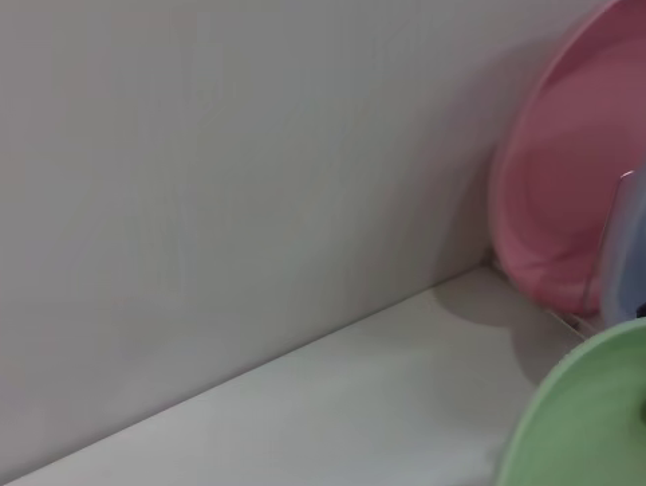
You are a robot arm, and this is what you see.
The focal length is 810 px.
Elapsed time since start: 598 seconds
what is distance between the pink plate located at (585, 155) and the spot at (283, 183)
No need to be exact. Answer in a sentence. Measured point to point, the pink plate located at (585, 155) and the spot at (283, 183) are 18 centimetres apart.
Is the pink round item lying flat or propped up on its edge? It is propped up on its edge.
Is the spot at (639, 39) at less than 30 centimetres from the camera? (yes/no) No
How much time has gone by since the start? 598 seconds have gone by since the start.
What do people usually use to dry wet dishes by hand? A dish towel
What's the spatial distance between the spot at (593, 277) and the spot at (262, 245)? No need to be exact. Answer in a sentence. The real-world distance between the spot at (593, 277) and the spot at (262, 245) is approximately 20 centimetres.
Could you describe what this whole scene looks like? A plain, pale surface meets a greyish wall, and most of the view is empty. On the right side are round, plate-like items in pink, blue and green, with a thin wire visible near the pink and blue ones.
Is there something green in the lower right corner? Yes, a light green rounded item is in the lower right corner.
